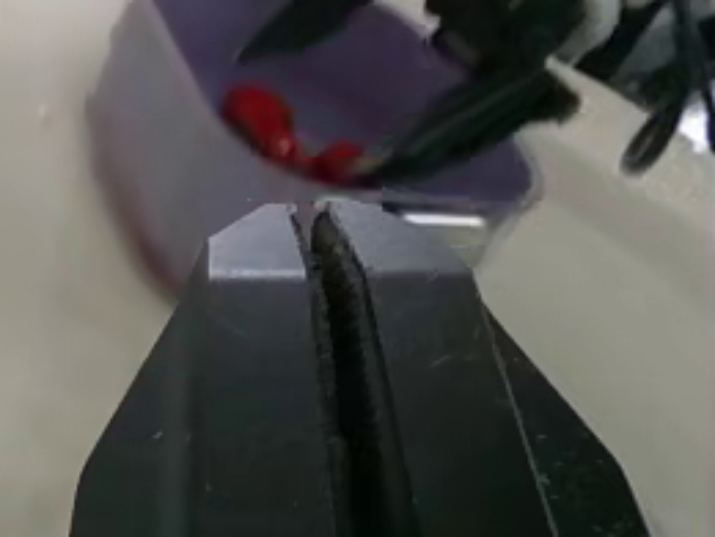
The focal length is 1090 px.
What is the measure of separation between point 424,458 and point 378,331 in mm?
11

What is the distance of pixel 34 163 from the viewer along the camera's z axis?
1.292ft

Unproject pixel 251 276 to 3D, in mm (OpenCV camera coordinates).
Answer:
(-8, 1, 79)

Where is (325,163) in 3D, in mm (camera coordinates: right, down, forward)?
(-12, -39, 401)

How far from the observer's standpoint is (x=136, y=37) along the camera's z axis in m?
0.369

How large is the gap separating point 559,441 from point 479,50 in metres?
0.313

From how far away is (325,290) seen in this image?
0.260 ft

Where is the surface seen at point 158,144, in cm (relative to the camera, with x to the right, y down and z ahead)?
(-6.7, -4.2, 35.7)

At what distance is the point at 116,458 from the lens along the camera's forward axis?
0.067 meters

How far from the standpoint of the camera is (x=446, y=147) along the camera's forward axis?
34.9cm

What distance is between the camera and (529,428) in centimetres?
6.9

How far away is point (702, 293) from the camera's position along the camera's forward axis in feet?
1.890

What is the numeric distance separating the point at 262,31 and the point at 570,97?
0.128 metres

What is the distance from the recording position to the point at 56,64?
1.471 feet

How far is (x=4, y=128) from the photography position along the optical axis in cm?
40.1

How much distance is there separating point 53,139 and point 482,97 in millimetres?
168

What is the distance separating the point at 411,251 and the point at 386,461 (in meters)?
0.021

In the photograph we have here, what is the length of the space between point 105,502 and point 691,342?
1.628 feet
